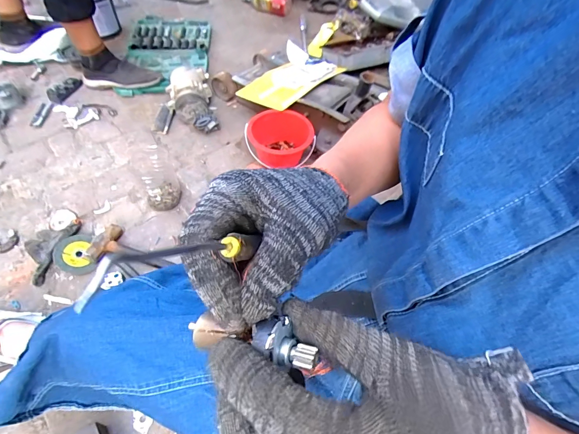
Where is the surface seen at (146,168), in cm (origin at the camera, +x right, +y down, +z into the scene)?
(-41.0, -14.0, 96.5)

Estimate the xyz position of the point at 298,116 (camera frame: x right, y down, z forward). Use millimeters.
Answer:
(27, -290, 976)

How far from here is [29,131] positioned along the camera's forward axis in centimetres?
99.6

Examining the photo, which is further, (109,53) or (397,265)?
(109,53)

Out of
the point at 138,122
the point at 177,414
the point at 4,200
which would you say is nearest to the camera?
the point at 177,414

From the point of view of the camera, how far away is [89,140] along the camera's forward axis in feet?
3.30

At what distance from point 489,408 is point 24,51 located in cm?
154.0

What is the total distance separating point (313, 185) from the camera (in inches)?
8.33

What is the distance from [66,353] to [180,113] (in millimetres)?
834

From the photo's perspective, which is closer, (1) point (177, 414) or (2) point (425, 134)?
(2) point (425, 134)

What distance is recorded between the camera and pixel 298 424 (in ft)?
0.42

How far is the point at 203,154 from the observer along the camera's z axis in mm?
1018

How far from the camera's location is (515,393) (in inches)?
6.02

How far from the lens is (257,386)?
13.9cm

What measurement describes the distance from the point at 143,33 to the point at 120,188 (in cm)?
71.6

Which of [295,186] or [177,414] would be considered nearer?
[295,186]

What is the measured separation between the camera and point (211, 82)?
1.14 metres

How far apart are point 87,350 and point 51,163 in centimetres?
81.2

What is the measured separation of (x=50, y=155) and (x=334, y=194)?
1039 mm

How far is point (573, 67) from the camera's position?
160 mm

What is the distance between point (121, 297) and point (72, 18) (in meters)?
0.98

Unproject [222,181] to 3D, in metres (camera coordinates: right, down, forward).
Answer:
(-0.037, -0.020, 0.190)

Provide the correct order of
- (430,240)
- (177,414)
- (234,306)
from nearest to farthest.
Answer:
(234,306) → (430,240) → (177,414)
